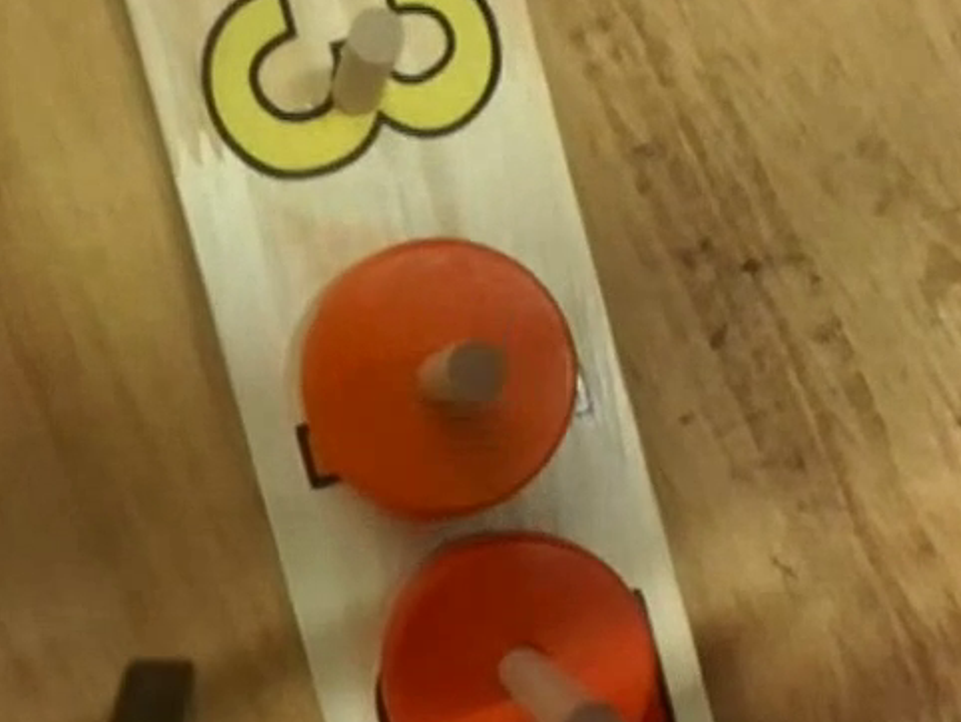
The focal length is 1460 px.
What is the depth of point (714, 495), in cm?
21.6
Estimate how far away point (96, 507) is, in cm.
21.0
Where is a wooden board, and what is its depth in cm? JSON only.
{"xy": [409, 152], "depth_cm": 20.5}
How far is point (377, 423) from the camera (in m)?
0.20
